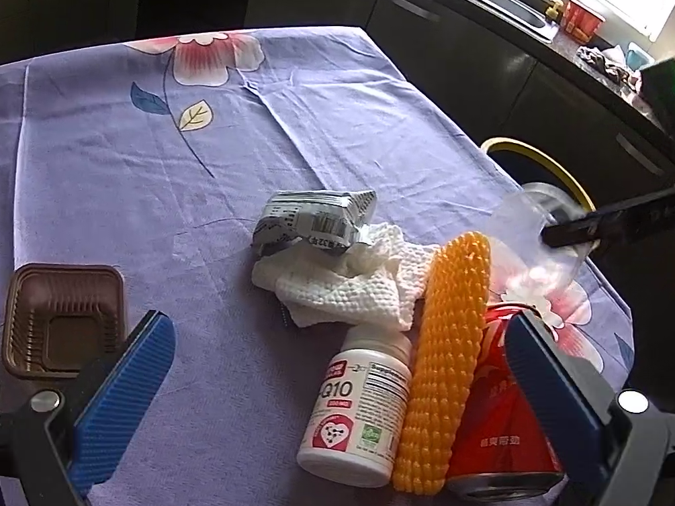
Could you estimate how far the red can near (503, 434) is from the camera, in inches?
6.5in
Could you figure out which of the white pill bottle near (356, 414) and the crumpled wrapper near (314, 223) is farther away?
the crumpled wrapper
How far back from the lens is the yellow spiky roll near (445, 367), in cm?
18.2cm
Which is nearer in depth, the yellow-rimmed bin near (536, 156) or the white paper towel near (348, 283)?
the white paper towel
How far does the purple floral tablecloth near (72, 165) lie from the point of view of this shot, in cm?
27.3cm
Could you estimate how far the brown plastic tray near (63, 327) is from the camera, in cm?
19.1cm
